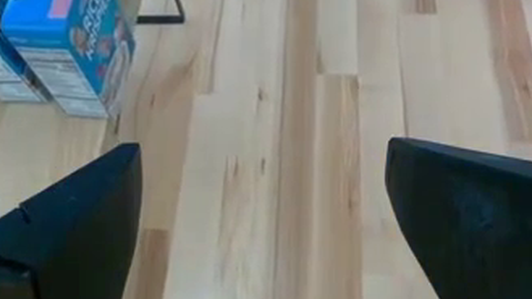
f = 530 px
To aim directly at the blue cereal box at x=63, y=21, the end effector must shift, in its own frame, down.
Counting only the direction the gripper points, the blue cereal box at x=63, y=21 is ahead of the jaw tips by 0.203m.
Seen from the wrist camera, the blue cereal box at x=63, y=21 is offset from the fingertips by 0.099m left.
